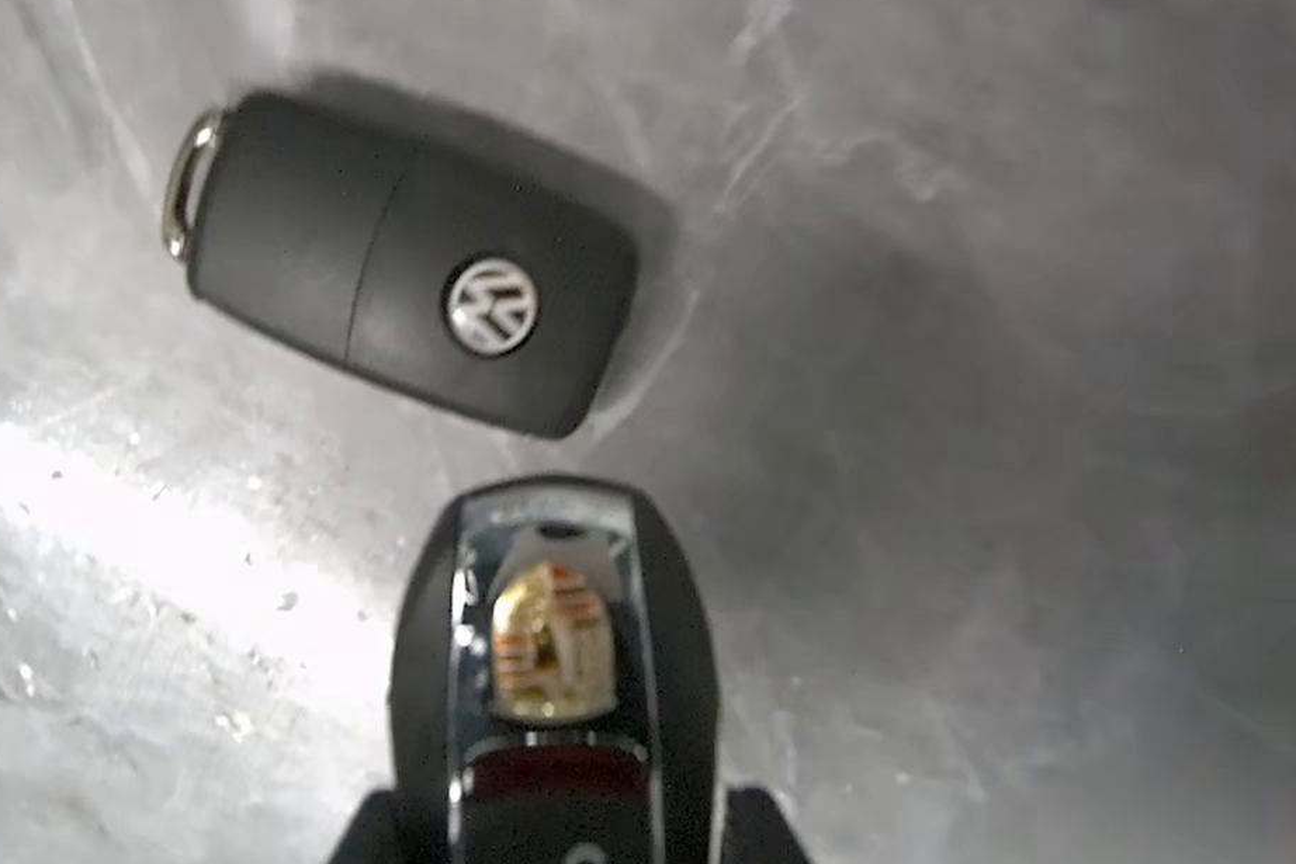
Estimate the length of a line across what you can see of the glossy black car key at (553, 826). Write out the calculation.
Physical span ≈ 2.6 cm
Edge pixels: (401, 830), (711, 822)
Span in pixels = √((711 - 401)² + (830 - 822)²) = 310 px
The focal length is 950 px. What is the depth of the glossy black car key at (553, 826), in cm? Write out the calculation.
Distance = focal length · physical span / span in pixels = 950 · 2.6 / 310 = 8.0 cm
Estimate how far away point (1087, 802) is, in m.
0.148
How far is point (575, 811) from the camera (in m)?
0.075
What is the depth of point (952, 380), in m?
0.145
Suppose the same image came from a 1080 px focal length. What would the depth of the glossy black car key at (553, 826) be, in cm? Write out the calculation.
Distance = focal length · physical span / span in pixels = 1080 · 2.6 / 310 = 9.1 cm
